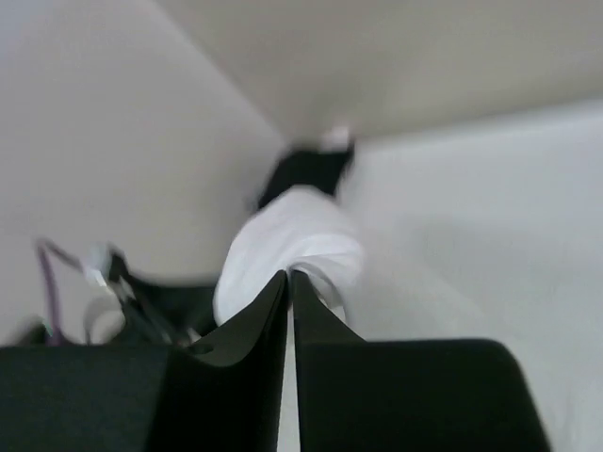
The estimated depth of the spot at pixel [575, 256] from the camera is 40.1 centimetres.
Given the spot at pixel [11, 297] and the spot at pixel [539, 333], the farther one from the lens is the spot at pixel [11, 297].
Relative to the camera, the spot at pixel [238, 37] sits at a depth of 69.4 centimetres.
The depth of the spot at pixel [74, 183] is 67.4 centimetres.
